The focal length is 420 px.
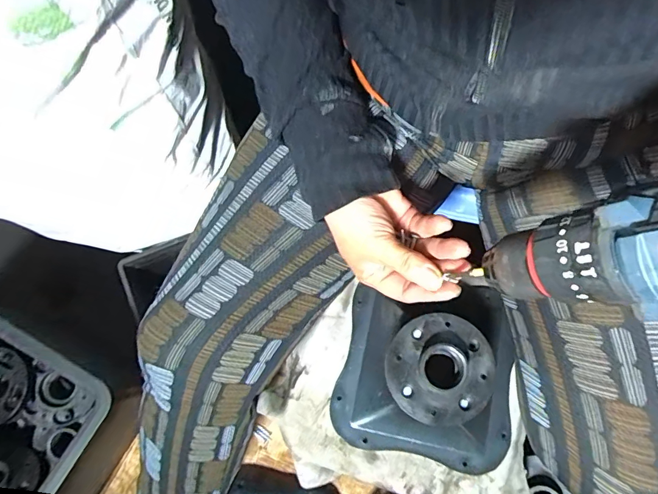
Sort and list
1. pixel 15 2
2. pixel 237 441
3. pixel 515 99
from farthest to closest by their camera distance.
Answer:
pixel 237 441, pixel 15 2, pixel 515 99

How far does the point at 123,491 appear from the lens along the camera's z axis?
2.176ft

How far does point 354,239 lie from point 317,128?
0.297 ft

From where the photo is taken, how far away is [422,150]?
0.392 meters

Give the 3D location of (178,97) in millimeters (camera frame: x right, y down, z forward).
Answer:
(-167, -167, 478)

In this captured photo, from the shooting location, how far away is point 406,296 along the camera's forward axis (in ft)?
1.047

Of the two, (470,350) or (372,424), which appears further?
(372,424)

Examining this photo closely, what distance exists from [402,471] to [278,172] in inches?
12.57

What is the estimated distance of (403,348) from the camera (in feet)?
1.235

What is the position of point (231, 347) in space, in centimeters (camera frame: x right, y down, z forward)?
(-8.8, 9.2, 38.9)

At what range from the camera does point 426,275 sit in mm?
296

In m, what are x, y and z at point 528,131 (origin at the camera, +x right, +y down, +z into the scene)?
(0.151, -0.088, 0.307)

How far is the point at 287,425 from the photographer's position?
0.436 m

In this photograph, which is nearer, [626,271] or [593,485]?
[626,271]

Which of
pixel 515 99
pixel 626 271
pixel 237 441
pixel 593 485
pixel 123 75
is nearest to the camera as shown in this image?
pixel 626 271

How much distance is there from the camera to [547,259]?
0.199 m

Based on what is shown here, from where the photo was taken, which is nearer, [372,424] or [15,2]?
[15,2]

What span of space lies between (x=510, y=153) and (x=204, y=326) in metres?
0.303

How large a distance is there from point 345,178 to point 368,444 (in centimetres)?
27.5

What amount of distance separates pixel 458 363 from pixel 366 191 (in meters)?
0.177

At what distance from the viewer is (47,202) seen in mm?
543

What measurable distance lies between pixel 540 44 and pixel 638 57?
0.060 meters

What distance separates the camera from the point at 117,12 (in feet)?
1.248
